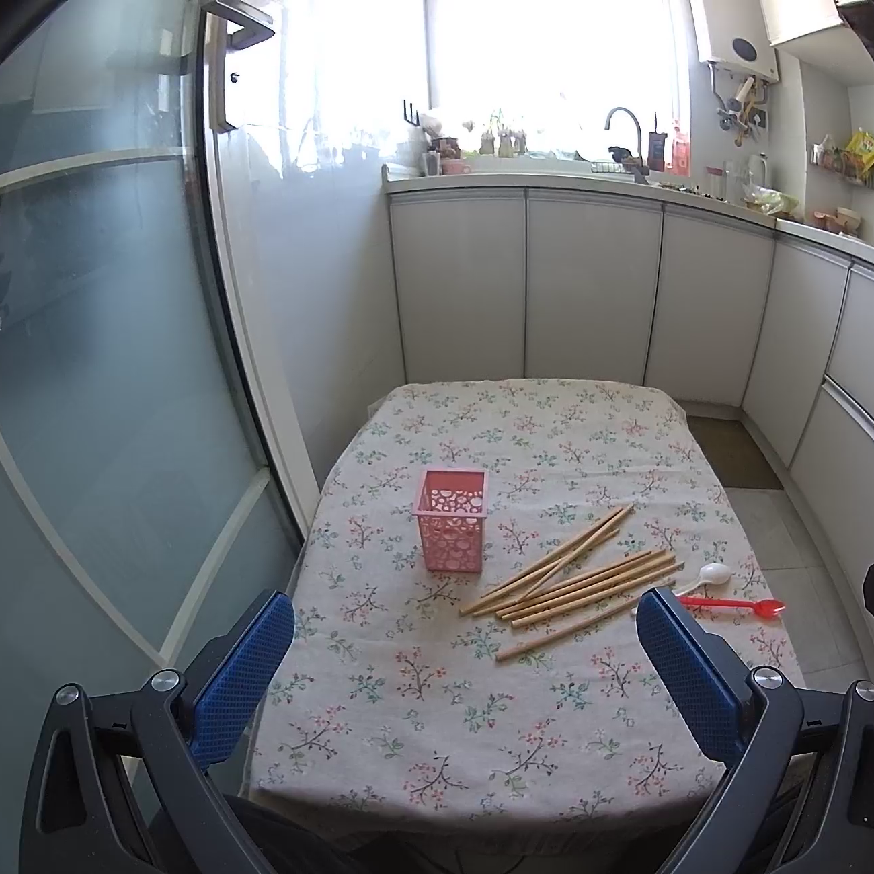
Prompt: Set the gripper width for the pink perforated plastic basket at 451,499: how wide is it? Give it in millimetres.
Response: Maybe 69 millimetres.

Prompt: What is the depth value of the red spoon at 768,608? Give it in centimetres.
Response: I'd estimate 39.2 centimetres.

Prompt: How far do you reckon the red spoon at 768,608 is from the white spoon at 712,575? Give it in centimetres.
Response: They're about 9.1 centimetres apart.

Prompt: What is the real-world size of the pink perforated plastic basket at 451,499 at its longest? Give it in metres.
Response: Approximately 0.120 metres.

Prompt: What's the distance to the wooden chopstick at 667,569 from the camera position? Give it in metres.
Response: 0.467 metres from the camera.

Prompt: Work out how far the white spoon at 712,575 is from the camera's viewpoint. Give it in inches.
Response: About 17.4 inches from the camera.

